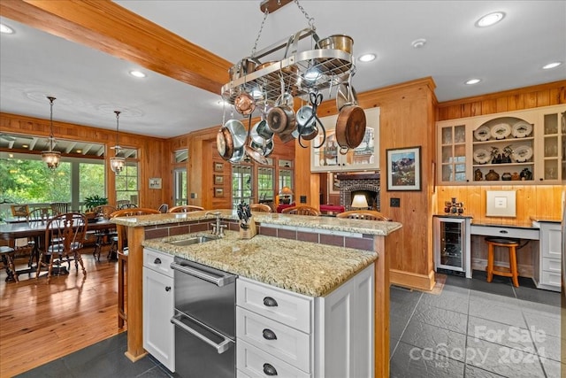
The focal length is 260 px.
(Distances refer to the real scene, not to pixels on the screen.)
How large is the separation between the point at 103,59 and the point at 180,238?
226 centimetres

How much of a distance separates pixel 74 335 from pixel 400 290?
11.4 ft

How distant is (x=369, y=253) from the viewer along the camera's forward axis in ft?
5.25

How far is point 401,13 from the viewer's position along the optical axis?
2.10 meters

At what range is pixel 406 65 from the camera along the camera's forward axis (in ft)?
9.89

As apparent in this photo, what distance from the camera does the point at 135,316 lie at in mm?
2004

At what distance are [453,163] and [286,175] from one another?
5.38 m

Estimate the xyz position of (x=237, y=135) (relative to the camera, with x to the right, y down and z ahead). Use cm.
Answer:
(-41, -48, 236)

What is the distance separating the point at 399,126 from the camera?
11.7 ft

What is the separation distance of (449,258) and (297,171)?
267cm

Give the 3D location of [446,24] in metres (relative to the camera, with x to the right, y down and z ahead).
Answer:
(1.39, -1.40, 2.24)

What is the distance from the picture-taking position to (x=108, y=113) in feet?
16.3

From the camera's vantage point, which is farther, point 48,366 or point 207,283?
point 48,366

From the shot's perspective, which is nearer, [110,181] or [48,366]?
[48,366]

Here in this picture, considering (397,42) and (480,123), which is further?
(480,123)

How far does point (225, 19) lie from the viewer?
2.16m

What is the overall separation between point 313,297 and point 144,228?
1553mm

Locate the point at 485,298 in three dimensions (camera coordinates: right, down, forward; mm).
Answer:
(2347, 1268, 3049)

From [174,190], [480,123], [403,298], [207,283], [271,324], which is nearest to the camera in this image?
[271,324]

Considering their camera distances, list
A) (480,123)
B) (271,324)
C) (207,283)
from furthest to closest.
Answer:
(480,123)
(207,283)
(271,324)

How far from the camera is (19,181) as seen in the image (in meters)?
5.52

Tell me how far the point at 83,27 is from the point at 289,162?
726cm

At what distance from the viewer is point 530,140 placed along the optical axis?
12.0 feet
